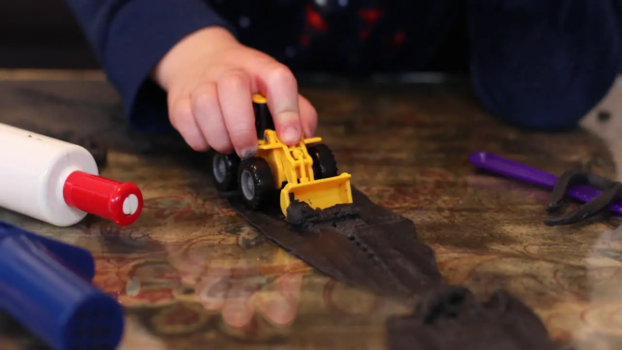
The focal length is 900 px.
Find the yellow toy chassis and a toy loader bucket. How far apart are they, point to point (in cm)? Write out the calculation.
Yellow toy chassis: pixel (283, 170), depth ≈ 40.8 cm
Toy loader bucket: pixel (319, 192), depth ≈ 40.7 cm
Offset across the image ≈ 1.9 cm
Depth offset = 40.8 − 40.7 = 0.1 cm
Distance = √(offset across the image² + depth offset²) = √(1.9² + 0.1²) = 1.9 cm
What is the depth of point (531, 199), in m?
0.439
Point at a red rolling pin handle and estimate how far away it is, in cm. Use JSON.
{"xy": [103, 197], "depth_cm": 37.1}
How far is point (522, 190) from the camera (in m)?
0.449
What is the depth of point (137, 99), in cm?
50.7
